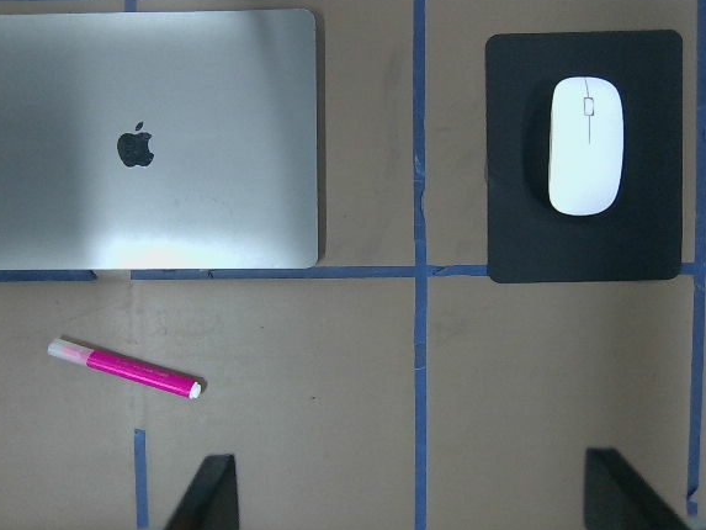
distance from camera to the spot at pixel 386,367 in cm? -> Looks like 50 centimetres.
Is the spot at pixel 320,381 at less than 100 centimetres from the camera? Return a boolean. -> True
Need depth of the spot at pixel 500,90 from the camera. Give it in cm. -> The depth is 48 centimetres.
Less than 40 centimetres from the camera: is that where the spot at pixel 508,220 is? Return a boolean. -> False
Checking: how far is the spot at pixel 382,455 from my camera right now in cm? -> I'd estimate 50 centimetres.
